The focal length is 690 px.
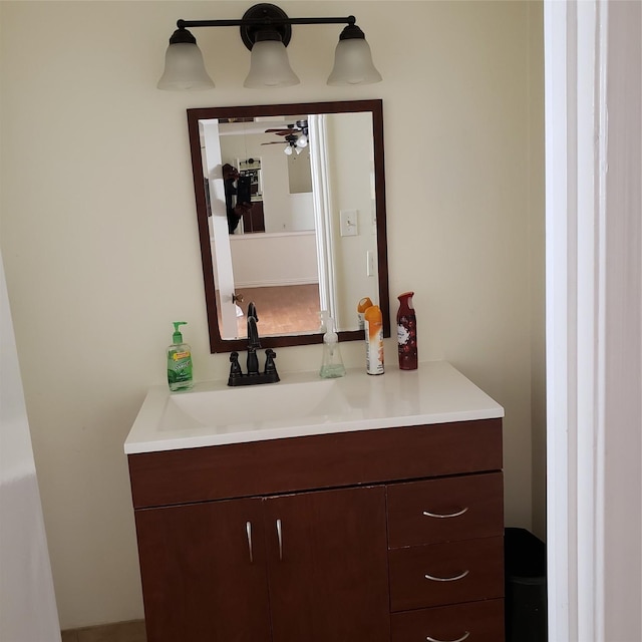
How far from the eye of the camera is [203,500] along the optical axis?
1787mm

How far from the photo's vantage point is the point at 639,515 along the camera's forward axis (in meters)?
0.50

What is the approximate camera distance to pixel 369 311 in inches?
85.0

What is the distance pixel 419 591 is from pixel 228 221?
4.01ft

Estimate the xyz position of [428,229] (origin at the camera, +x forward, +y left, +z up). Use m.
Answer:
(2.26, -0.35, 0.30)

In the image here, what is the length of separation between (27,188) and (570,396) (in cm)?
196

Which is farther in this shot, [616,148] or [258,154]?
[258,154]

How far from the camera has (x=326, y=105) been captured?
213cm

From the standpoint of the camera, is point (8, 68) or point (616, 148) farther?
point (8, 68)

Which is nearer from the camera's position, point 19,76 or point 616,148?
point 616,148

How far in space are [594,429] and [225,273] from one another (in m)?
1.77

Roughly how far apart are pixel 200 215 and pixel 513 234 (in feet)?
3.36

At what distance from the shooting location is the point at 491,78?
220cm

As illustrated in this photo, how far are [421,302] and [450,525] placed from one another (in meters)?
0.75

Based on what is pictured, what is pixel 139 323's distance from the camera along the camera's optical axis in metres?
2.20

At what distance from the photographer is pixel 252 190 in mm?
2139

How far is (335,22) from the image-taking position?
2027mm

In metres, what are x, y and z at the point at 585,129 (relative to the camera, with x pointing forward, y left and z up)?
(0.48, -0.18, 0.13)

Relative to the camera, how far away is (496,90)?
2207 mm

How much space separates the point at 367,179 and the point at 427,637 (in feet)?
4.50

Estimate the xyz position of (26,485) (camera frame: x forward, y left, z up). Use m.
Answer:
(0.83, 0.35, -0.20)
